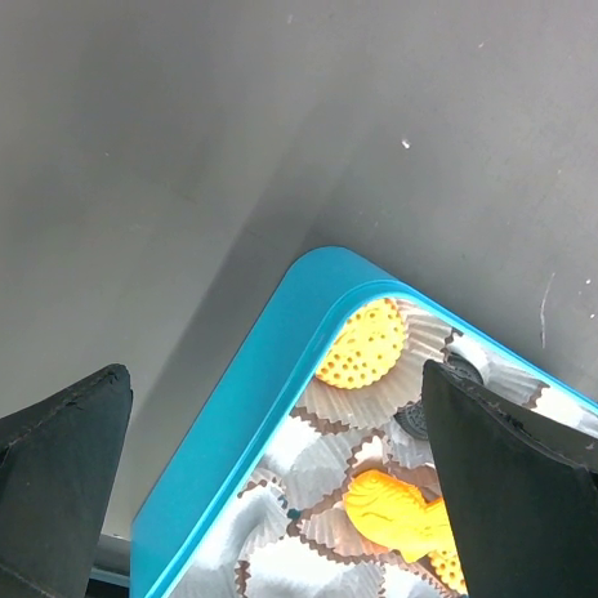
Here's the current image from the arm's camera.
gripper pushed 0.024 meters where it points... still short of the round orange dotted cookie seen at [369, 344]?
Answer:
yes
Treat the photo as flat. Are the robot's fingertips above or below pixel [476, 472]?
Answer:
In the photo, the robot's fingertips are above pixel [476, 472].
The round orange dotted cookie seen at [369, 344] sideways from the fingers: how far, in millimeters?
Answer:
Maybe 42 millimeters to the right.
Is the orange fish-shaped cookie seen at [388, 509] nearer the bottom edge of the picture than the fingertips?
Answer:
Yes.
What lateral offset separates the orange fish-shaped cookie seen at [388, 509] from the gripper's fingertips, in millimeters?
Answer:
Something like 56 millimeters to the right.
